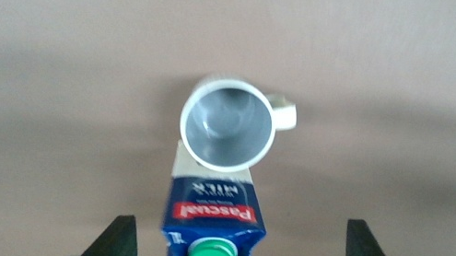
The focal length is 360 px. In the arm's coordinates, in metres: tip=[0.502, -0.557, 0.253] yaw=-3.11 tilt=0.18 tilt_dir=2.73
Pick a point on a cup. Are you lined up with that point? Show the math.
Cup: at (229, 122)
Spot straight below the gripper: (219, 122)
Error right in the picture ≈ 0.011 m
Error up in the picture ≈ 0.001 m
Picture right, in the arm's axes = (cos(yaw), sin(yaw)) = (cos(-3.11), sin(-3.11)) = (-1.000, -0.032)
Picture up, in the arm's axes = (-sin(yaw), cos(yaw)) = (0.032, -1.000)
Move = error right × picture right + error up × picture up = 0.011 × (-1.000, -0.032) + 0.001 × (0.032, -1.000) = (-0.011, -0.001) m
Target = tip + move = (0.502, -0.557) + (-0.011, -0.001) = (0.491, -0.558) m
Length of the move = √((-0.011)² + (-0.001)²) = 0.011 m
Lined up (within 0.02 m)? 0.011 < 0.02, so yes
